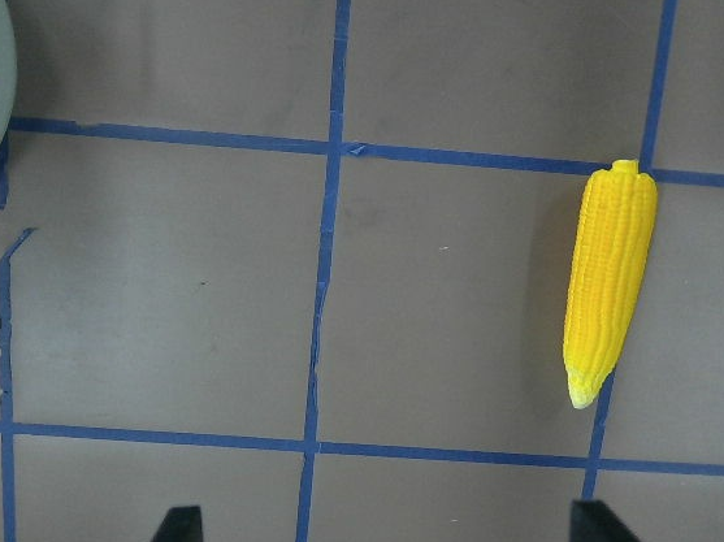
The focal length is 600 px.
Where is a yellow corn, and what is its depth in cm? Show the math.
Location: (616, 219)
Edge pixels: (578, 407), (628, 160)
Size in the image = √((628 − 578)² + (407 − 160)²) = 252 px
Actual size ≈ 18.8 cm
Depth = focal length × actual size / size in the image = 600 × 18.8 / 252 = 44.8 cm
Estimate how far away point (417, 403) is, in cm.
49.4
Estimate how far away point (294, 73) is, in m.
0.438
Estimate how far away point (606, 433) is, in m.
0.504
